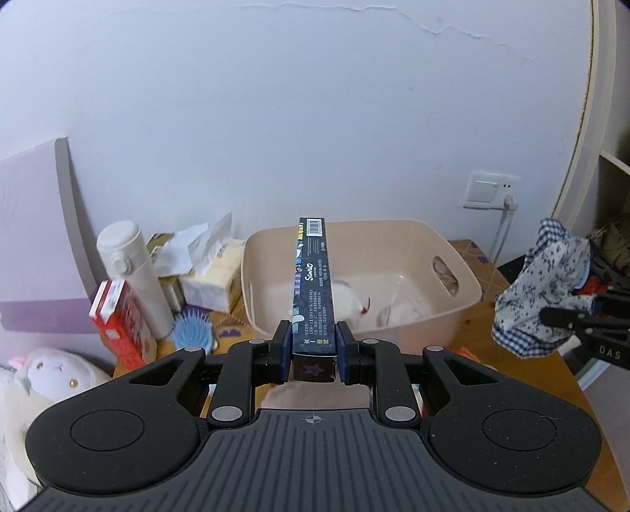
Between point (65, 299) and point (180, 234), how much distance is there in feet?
0.936

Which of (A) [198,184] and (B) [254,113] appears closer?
(B) [254,113]

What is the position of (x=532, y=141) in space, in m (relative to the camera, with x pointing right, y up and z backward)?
(0.528, 0.279, -0.517)

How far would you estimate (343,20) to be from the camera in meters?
0.339

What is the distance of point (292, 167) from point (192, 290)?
0.853ft

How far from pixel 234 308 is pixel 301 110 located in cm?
33.5

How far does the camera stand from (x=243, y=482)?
0.131 ft

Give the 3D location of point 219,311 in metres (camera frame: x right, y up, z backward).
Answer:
(-0.148, -0.086, -0.449)

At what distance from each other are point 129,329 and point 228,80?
0.376 m

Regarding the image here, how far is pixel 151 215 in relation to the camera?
1.584ft

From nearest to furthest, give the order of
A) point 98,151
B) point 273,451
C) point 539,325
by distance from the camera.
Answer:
point 273,451 → point 539,325 → point 98,151

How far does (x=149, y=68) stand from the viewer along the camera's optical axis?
32.8cm

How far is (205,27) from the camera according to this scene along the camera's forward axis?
31.1 centimetres

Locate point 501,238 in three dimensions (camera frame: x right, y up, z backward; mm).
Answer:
(502, 51, -666)

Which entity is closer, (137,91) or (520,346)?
(520,346)

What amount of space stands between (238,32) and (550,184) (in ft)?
2.737

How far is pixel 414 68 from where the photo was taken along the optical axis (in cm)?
40.2

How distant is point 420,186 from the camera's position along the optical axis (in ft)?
1.804

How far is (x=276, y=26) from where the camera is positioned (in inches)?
13.10

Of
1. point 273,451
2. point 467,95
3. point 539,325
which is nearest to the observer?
point 273,451

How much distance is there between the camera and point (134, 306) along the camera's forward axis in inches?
12.79

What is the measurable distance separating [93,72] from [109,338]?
0.407 m

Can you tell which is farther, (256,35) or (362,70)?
(362,70)
